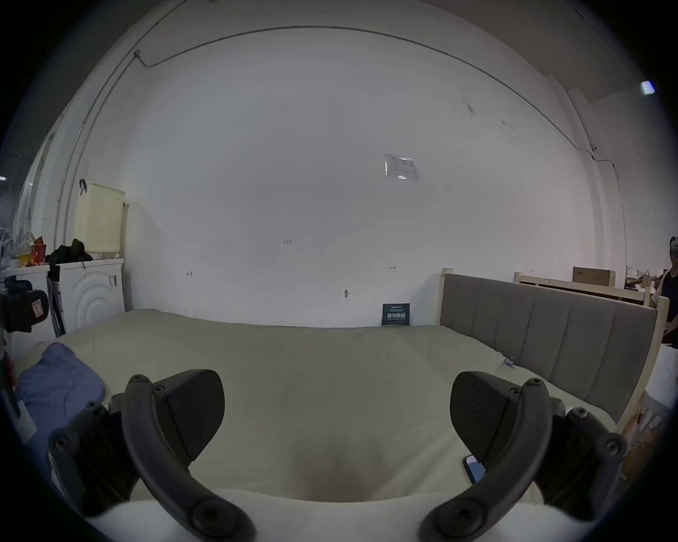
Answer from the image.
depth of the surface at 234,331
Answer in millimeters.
I'd estimate 909 millimetres.
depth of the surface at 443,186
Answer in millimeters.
I'd estimate 1173 millimetres.
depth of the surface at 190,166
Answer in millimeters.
I'd estimate 984 millimetres.
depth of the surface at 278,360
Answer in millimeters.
I'd estimate 670 millimetres.
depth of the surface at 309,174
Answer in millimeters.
I'd estimate 1082 millimetres.
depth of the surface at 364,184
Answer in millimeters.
I'd estimate 1120 millimetres.
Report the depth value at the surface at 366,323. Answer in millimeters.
It's roughly 1169 millimetres from the lens.
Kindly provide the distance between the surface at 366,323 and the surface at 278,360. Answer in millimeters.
They're about 628 millimetres apart.
